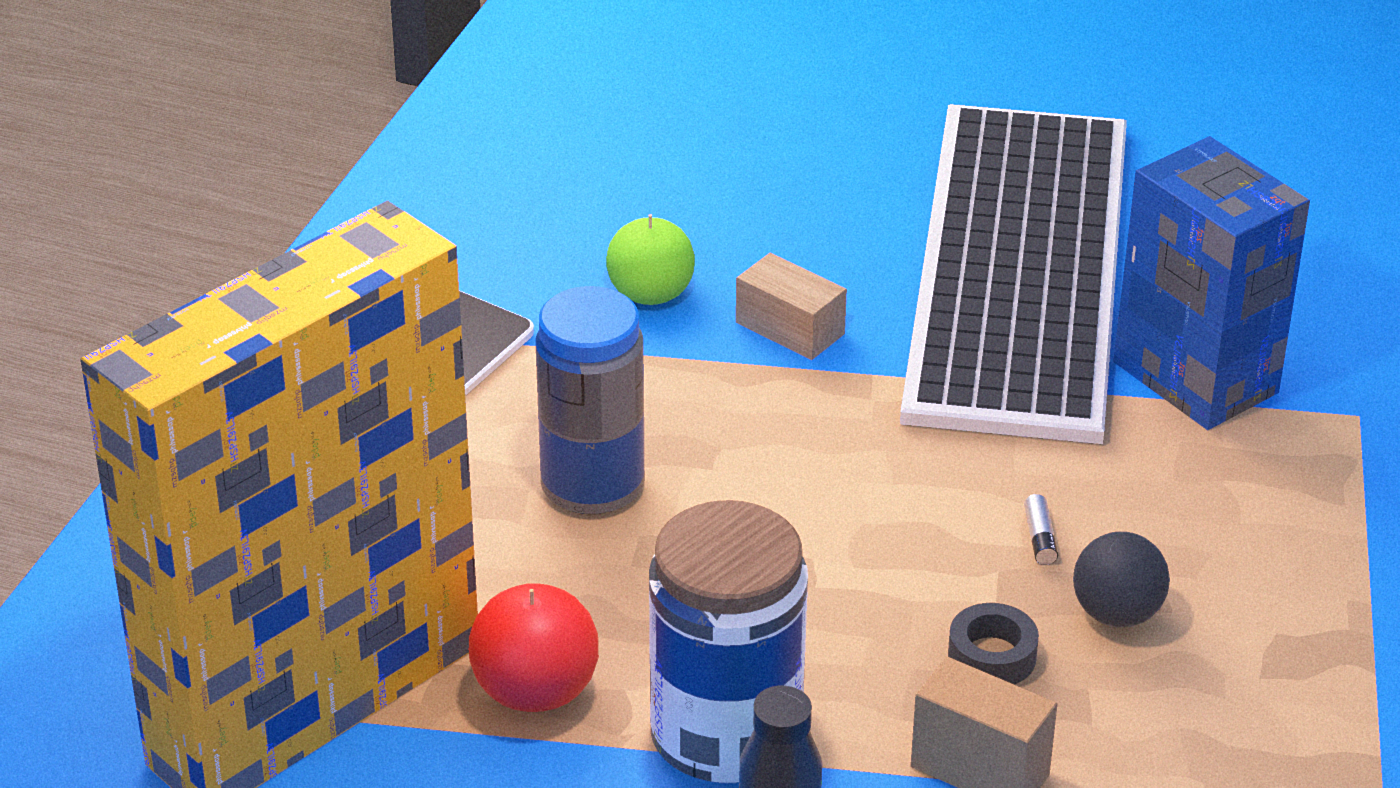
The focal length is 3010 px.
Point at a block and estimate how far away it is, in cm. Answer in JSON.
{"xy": [790, 305], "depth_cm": 197.6}
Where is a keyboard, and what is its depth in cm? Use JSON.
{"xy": [1018, 277], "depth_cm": 203.9}
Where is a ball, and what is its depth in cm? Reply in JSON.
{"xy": [1121, 579], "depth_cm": 175.6}
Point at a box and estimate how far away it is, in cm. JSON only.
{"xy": [981, 730], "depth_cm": 165.3}
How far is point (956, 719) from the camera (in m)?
1.659
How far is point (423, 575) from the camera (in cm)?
170.6
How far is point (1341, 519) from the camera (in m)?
1.869
